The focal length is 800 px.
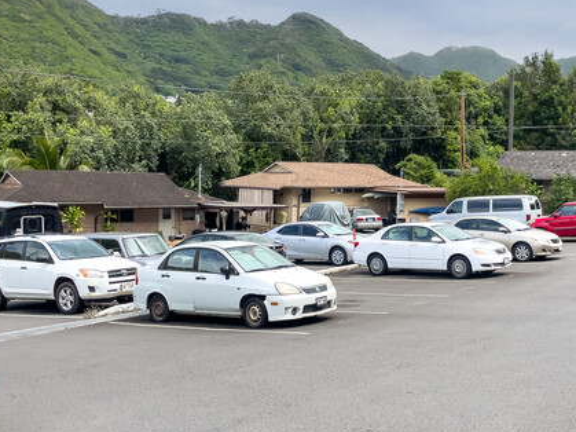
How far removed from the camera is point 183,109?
210 ft

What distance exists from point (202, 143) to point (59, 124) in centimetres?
1086

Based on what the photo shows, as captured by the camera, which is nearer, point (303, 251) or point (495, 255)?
point (495, 255)

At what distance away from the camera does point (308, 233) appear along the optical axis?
28559 mm

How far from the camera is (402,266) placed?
75.8 ft

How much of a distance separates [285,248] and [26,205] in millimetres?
11650

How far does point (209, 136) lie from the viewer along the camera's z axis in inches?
2448

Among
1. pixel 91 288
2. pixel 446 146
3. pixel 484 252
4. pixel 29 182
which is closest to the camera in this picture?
pixel 91 288

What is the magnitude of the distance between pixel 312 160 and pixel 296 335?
60.7 metres

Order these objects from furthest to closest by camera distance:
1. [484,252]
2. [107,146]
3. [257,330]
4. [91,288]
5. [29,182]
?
[107,146]
[29,182]
[484,252]
[91,288]
[257,330]

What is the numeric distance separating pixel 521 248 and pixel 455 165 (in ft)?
158

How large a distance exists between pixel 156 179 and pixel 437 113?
33.6m

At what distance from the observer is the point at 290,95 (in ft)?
246

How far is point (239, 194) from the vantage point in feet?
195

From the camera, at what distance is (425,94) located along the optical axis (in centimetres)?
7488

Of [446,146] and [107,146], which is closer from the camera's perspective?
[107,146]

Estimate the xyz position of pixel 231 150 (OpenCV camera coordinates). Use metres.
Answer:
(-4.45, -5.19, 64.03)

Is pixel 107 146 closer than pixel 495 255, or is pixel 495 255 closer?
pixel 495 255

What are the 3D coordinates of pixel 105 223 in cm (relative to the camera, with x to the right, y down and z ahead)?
(-1024, 41, 4596)

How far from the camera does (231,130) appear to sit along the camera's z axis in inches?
2592

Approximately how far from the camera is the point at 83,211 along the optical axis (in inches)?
1743

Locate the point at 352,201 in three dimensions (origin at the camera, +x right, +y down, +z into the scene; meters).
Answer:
(4.82, -1.08, 59.61)

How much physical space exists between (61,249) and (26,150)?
4296cm
